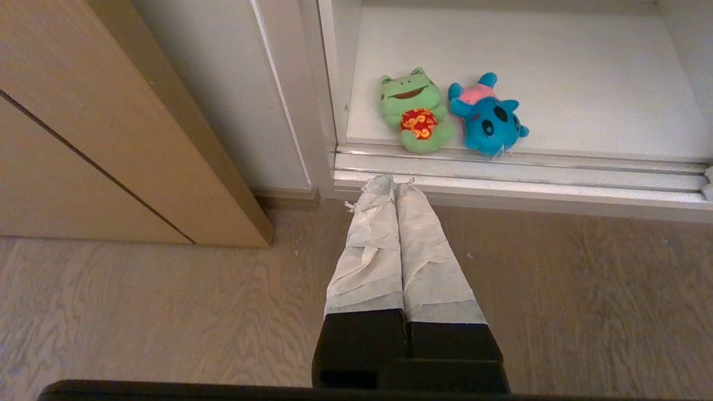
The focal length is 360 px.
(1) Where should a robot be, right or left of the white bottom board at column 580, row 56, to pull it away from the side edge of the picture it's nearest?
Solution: left
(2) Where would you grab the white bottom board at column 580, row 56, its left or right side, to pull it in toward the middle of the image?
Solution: left
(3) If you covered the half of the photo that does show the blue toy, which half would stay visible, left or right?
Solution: left
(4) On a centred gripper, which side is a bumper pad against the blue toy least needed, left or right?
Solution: left
